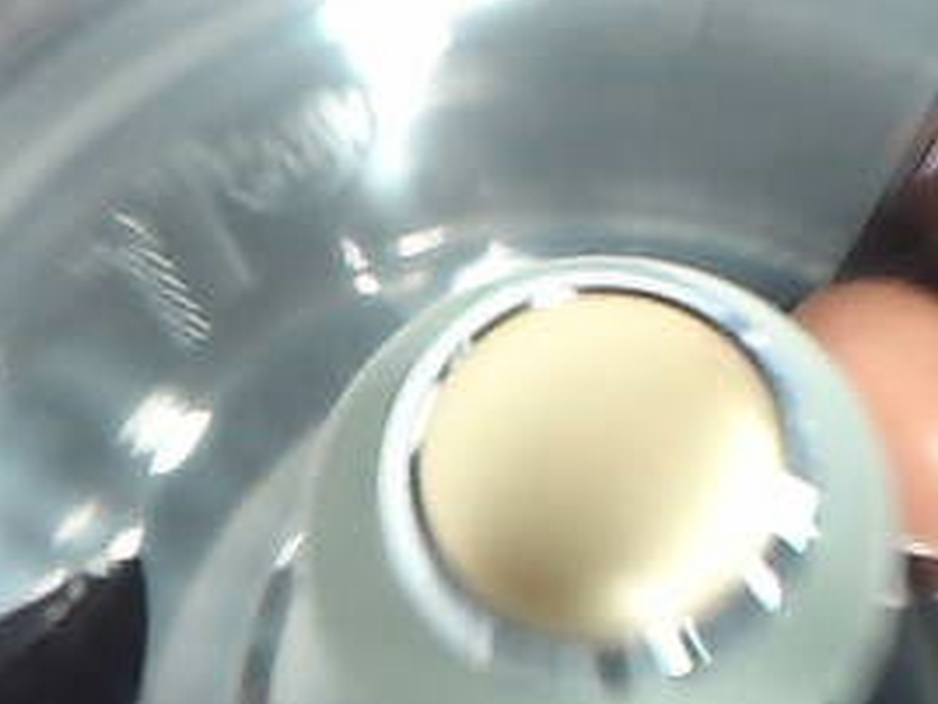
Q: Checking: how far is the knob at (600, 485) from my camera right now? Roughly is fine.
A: Estimated at 17 cm.
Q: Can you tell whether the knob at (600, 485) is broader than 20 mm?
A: Yes.
